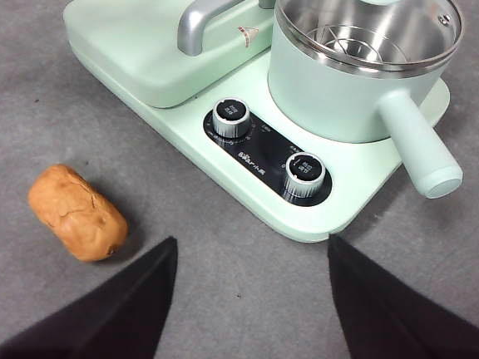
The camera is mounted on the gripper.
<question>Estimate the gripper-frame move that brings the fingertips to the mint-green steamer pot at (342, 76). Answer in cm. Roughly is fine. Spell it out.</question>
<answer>Seven centimetres to the right / three centimetres up / nineteen centimetres forward.</answer>
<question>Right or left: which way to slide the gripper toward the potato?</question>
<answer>Left.</answer>
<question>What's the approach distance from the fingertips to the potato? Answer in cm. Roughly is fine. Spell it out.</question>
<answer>Fifteen centimetres.</answer>
